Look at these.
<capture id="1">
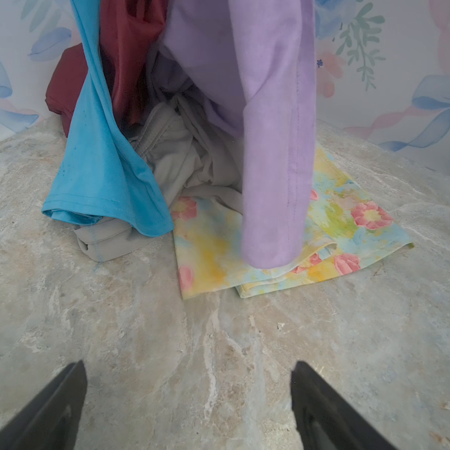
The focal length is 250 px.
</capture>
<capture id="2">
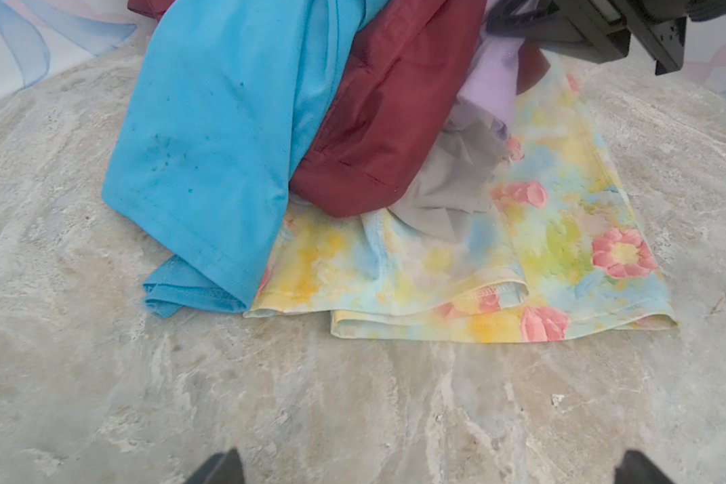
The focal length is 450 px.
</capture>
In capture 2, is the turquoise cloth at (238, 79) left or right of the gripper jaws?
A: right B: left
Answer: B: left
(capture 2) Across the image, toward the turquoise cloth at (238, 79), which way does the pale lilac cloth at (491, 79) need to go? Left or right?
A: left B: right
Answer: A: left
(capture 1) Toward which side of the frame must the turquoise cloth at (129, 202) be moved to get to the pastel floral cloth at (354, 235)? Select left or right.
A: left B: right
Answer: B: right
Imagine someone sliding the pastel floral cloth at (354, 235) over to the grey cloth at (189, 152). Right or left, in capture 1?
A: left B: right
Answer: A: left
